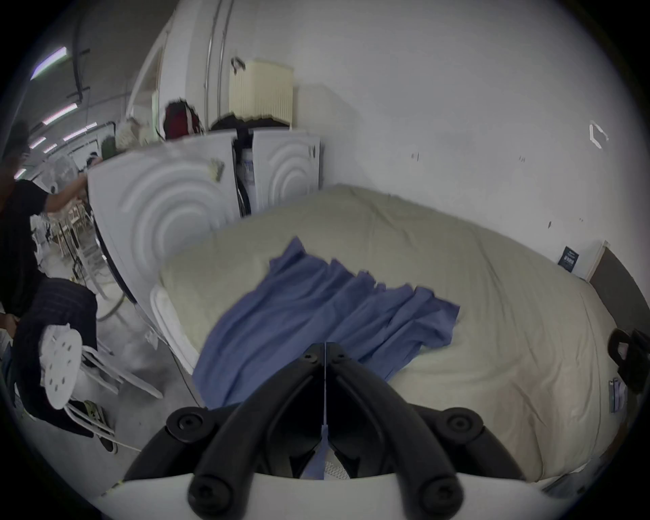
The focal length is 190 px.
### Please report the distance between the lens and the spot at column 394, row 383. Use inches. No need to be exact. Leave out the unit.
9

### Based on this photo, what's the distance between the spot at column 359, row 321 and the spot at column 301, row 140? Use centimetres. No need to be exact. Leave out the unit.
101

